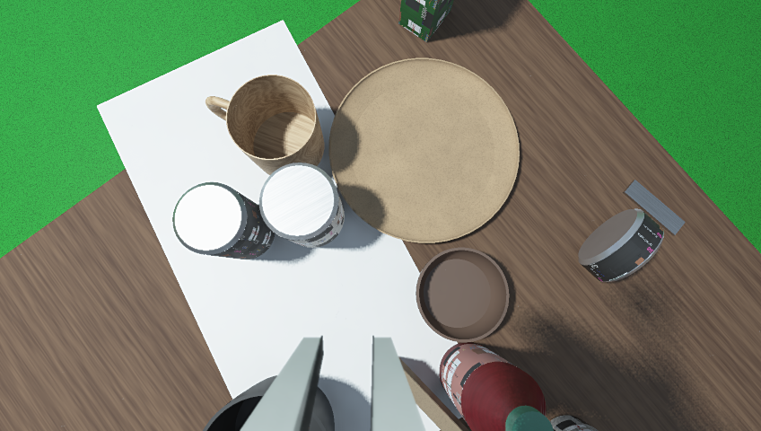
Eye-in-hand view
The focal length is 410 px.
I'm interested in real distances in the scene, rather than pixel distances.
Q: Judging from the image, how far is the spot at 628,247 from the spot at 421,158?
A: 9.5in
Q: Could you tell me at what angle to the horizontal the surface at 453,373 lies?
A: 90°
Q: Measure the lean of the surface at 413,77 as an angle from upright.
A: 74°
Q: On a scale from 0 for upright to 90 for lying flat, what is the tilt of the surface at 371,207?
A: 73°
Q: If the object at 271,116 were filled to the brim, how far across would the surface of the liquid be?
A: 3.4in
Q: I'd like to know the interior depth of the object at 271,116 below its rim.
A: 3.6in
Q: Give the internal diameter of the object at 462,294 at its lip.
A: 3.8in
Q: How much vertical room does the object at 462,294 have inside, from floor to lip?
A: 1.1in
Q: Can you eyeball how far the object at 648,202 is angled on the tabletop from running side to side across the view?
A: 42°
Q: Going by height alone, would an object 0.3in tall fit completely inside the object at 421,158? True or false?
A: true
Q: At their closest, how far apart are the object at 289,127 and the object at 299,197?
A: 0.5in
